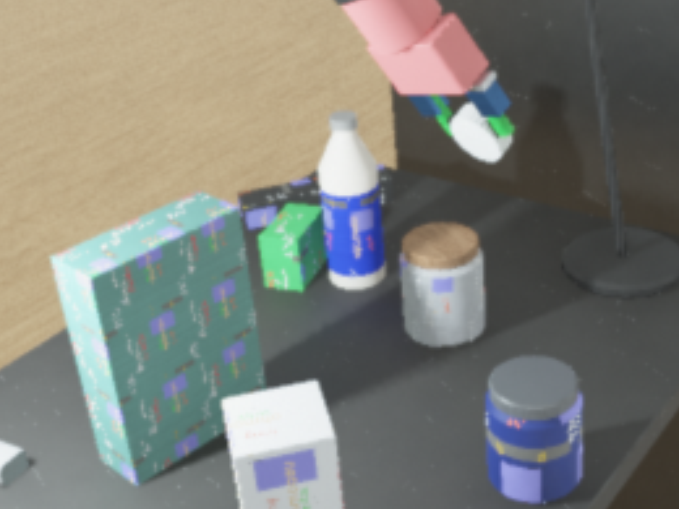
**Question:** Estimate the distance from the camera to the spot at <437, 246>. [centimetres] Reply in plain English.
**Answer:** Around 114.8 centimeters.

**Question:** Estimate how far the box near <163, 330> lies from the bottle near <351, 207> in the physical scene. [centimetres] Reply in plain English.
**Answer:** Approximately 32.2 centimeters.

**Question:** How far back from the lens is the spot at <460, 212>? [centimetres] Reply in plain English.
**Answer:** It's 144.2 centimeters away.

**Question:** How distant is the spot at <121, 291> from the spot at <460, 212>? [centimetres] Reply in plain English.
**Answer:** I get 59.6 centimeters.

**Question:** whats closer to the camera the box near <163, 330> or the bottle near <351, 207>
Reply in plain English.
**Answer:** the box

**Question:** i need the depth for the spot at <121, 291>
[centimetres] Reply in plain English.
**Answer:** About 95.7 centimeters from the camera.

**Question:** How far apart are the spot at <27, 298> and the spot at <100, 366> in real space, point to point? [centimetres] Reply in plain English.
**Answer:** ~186.0 centimeters

